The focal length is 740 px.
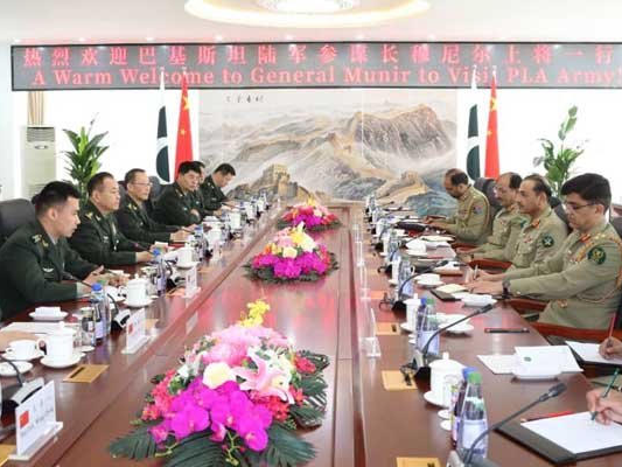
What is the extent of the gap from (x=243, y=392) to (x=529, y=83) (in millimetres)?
7829

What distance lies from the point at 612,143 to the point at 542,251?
5551 millimetres

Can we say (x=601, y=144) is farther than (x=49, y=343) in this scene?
Yes

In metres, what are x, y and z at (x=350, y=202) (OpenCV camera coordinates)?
(0.47, -0.37, 8.86)

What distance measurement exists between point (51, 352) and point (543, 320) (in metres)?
2.26

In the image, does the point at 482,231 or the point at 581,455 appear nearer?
the point at 581,455

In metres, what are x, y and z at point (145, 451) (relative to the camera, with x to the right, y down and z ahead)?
(-0.33, 0.43, 1.45)

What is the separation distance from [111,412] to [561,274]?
83.6 inches

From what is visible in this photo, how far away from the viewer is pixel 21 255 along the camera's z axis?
118 inches

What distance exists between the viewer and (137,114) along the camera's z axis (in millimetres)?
9288

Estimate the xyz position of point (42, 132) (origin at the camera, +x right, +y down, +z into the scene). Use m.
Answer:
(-3.28, -1.23, 8.95)

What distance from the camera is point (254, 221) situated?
20.5ft

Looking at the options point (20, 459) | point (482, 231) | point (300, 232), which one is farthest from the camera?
point (482, 231)

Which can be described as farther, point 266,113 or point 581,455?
point 266,113

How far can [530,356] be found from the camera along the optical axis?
209 centimetres

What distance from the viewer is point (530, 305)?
367cm

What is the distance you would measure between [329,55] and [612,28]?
3.03 metres

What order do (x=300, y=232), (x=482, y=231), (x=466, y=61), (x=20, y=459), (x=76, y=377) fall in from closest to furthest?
1. (x=20, y=459)
2. (x=76, y=377)
3. (x=300, y=232)
4. (x=482, y=231)
5. (x=466, y=61)

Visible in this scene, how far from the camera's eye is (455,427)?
1.57 meters

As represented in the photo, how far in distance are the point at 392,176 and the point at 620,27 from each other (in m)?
2.93

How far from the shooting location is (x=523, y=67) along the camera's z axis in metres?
8.49

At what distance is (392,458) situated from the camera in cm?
151

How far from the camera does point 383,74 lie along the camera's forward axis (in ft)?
28.3
